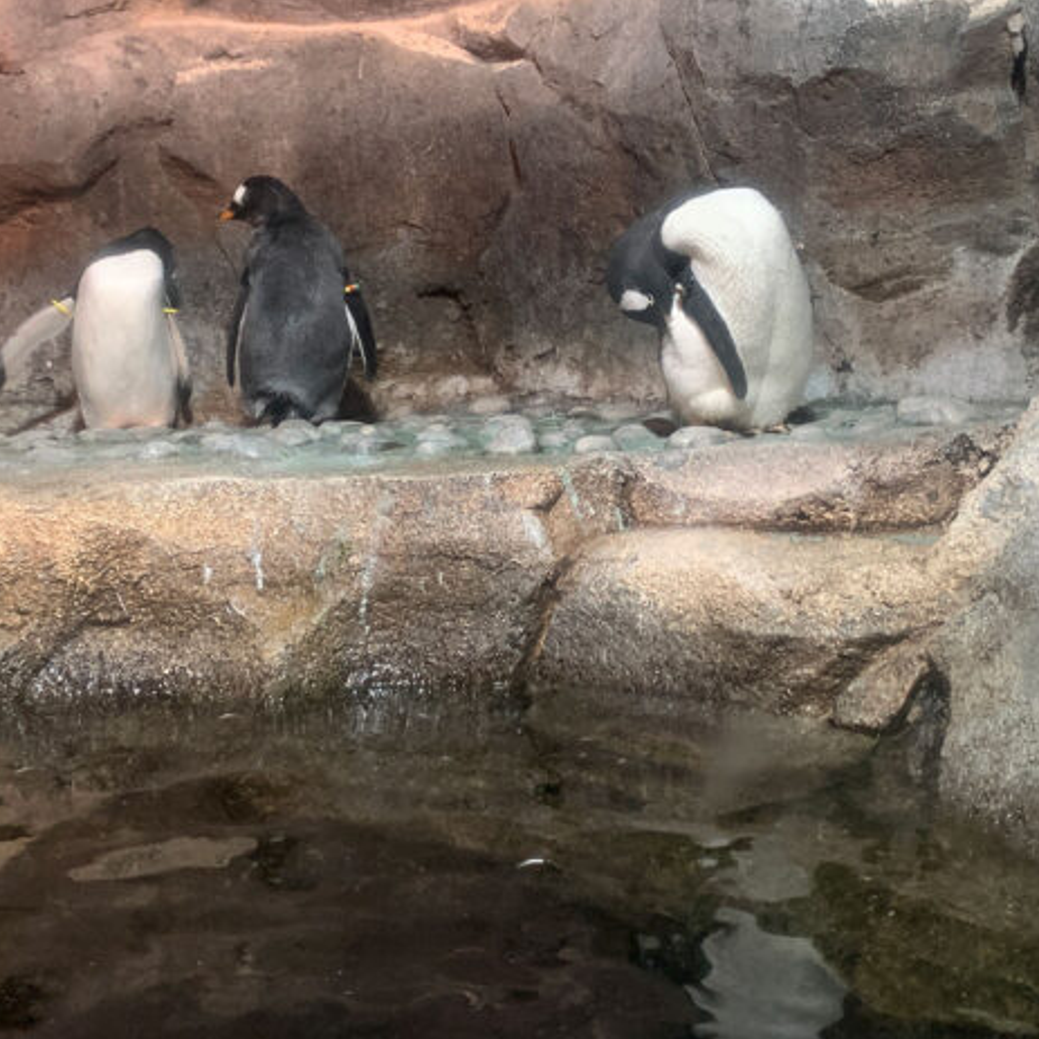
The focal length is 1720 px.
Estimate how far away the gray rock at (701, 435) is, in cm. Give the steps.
Edge pixels: (666, 440), (736, 434)
Physical size ~ 20.4 cm
Apparent size = sqrt((736 - 666)**2 + (440 - 434)**2) = 70 px
Distance from the camera = focal length * physical size / apparent size = 1720 * 20.4 / 70 = 501.3 cm
